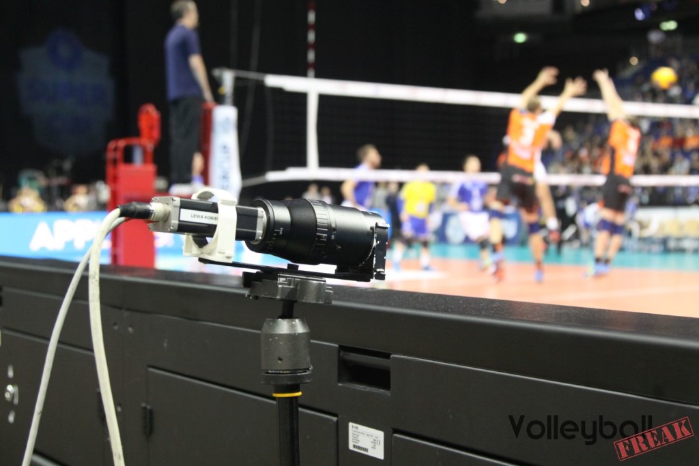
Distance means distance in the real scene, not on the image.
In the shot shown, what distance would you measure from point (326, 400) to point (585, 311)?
0.47m

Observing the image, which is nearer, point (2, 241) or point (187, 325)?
point (187, 325)

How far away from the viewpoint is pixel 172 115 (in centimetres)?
615

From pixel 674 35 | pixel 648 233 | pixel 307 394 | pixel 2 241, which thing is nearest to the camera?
pixel 307 394

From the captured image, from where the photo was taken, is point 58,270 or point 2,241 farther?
point 2,241

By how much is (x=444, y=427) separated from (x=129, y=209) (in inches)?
21.8

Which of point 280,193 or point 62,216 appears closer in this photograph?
point 62,216

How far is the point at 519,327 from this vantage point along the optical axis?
959 millimetres

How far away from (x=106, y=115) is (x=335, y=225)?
14.2 metres

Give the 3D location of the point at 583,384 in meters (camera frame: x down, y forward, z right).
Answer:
(0.19, 0.90, 0.30)

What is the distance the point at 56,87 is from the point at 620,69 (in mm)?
13645

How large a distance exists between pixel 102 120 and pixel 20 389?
42.6 feet

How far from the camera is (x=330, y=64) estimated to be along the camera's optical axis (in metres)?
15.8

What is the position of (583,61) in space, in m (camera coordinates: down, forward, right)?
(-4.38, 18.12, 5.97)

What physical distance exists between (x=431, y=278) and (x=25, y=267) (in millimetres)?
5393

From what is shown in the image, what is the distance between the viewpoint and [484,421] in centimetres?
101

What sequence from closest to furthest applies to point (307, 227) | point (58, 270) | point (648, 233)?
point (307, 227) < point (58, 270) < point (648, 233)

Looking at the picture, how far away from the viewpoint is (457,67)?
17594 mm

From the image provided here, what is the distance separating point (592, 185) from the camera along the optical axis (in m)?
14.3

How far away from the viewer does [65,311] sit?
3.48ft

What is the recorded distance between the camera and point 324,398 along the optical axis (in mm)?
1264

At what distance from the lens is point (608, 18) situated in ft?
48.6

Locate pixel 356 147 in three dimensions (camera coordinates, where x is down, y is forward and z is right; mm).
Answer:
(-1880, 15508, 157)
